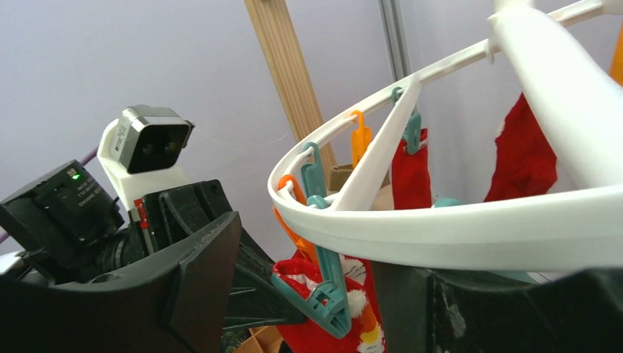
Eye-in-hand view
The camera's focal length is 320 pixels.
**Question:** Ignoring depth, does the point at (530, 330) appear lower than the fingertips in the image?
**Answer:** yes

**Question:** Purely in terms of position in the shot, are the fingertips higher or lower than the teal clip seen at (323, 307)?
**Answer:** higher

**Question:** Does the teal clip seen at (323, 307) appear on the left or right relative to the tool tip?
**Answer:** right

